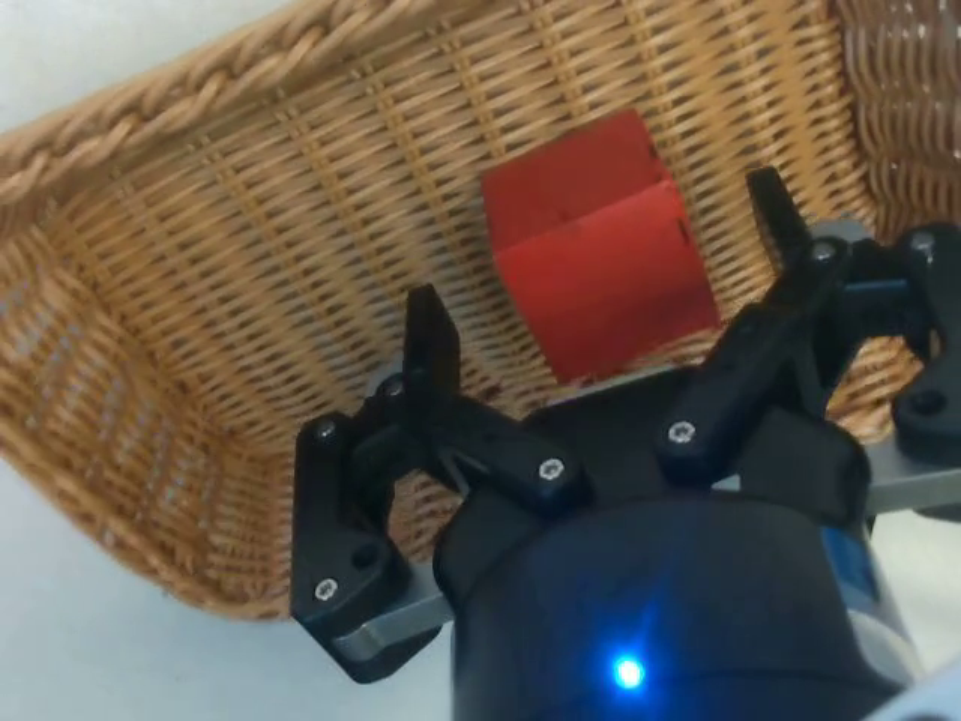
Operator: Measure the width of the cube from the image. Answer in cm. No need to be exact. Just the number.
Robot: 5
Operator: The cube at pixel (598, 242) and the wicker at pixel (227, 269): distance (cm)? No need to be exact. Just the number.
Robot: 13
